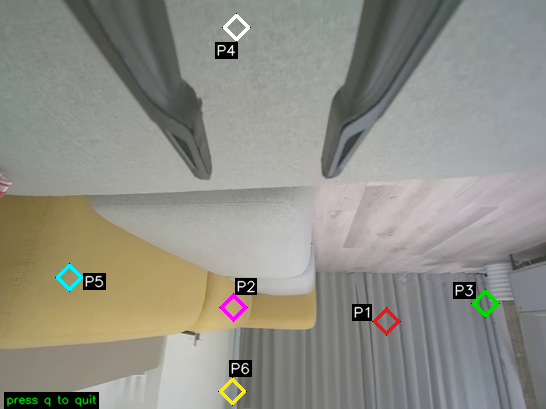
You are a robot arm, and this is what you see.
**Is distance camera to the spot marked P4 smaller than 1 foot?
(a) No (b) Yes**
b

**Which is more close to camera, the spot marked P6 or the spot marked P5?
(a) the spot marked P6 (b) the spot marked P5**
b

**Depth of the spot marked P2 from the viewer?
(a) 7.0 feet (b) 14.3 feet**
a

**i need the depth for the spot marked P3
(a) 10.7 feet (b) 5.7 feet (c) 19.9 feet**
a

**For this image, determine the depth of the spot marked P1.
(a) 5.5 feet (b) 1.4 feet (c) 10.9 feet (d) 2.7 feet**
c

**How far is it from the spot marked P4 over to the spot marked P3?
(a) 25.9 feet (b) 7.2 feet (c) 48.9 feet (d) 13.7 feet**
d

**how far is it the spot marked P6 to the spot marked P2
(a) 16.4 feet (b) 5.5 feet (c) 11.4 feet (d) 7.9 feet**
b

